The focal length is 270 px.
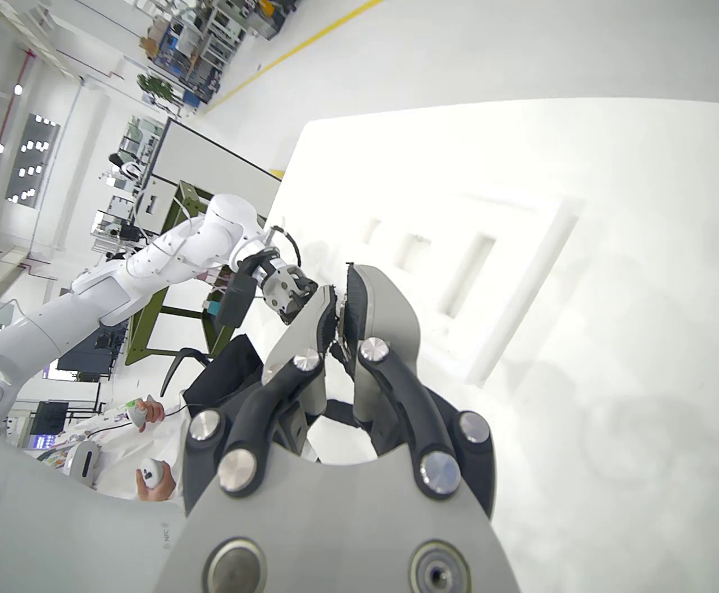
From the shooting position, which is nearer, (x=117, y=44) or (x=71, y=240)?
(x=117, y=44)

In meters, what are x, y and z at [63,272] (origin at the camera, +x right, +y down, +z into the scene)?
(-5.738, -0.301, 5.070)

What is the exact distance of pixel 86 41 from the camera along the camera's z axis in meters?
4.148

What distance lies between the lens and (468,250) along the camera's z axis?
30.3cm

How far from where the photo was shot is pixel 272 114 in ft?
9.351

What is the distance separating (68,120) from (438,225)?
7.333 meters

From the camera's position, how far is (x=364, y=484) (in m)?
0.057

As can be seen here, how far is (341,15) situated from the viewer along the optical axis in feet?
7.313

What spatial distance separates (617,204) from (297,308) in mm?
397

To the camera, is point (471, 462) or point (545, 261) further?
point (545, 261)

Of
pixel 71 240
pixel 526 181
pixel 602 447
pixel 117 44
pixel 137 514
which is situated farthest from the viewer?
pixel 71 240

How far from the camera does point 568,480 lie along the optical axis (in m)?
0.222

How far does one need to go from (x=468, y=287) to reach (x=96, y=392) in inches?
273.59

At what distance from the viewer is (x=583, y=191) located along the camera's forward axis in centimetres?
25.5

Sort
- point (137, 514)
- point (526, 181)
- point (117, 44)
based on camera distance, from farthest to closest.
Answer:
point (117, 44) → point (137, 514) → point (526, 181)

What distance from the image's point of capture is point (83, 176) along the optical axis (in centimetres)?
482.2

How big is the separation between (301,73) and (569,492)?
10.913 feet

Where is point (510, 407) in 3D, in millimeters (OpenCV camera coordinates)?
(171, 127, 270)

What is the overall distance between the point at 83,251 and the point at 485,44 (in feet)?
23.741

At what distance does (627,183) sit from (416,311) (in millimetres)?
248

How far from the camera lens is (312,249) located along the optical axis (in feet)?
1.898

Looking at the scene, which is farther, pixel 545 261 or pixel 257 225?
pixel 257 225

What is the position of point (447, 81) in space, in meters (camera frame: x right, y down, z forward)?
(0.483, -0.994, 1.228)
